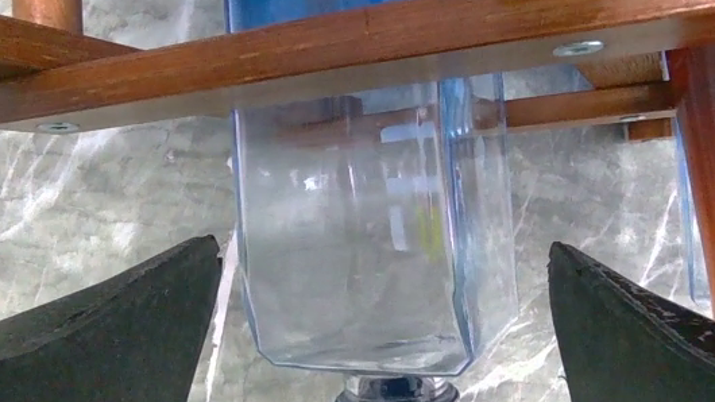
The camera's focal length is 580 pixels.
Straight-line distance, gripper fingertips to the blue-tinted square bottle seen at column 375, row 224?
1.2 centimetres
